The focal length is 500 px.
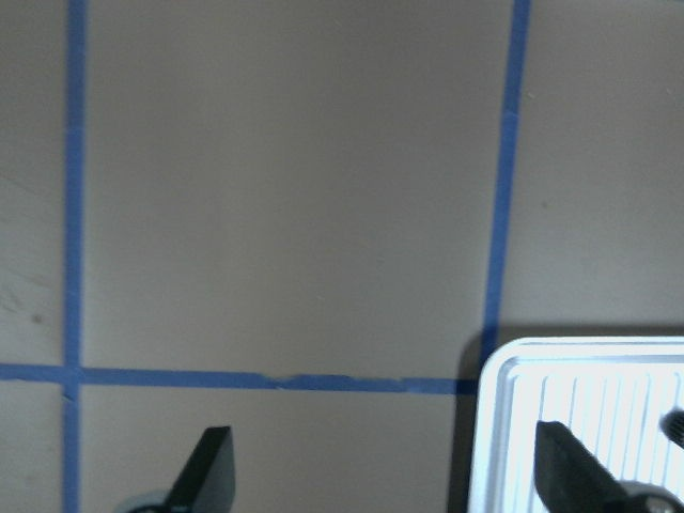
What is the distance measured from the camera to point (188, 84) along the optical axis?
0.27 metres

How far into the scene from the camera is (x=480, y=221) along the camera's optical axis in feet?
0.96

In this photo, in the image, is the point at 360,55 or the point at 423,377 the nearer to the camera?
the point at 360,55

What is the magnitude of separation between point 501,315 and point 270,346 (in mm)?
140

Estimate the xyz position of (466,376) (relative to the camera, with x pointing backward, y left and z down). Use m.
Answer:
(-0.303, -0.075, 0.073)

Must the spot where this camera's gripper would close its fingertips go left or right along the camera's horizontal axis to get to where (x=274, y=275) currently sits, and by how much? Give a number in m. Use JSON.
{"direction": "left", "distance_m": 0.052}

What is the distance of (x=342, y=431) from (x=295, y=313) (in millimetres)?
78

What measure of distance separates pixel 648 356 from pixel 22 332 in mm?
373

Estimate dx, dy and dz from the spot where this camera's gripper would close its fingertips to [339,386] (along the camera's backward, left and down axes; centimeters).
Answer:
(-13.7, 1.5, 2.0)

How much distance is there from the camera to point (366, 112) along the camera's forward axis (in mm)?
278

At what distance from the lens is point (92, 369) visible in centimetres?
28.3

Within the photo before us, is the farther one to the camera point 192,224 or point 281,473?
point 281,473

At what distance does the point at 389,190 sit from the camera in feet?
0.94

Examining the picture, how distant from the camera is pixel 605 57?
28.7 centimetres

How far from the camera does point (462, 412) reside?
30.6cm

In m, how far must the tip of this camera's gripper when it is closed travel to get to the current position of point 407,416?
0.15

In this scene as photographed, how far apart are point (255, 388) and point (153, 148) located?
0.15 meters

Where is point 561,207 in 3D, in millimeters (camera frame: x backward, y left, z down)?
(-296, -130, -29)

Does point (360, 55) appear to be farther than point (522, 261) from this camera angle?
No

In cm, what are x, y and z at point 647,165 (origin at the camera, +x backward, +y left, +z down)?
(-29.8, -18.2, -5.5)

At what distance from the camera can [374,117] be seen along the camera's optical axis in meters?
0.28

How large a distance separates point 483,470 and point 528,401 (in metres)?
0.05

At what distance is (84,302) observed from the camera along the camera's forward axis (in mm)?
278

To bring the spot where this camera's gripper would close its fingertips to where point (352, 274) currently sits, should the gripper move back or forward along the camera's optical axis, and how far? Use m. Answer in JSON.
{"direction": "forward", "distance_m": 0.129}

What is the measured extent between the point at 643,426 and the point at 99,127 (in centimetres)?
37.3
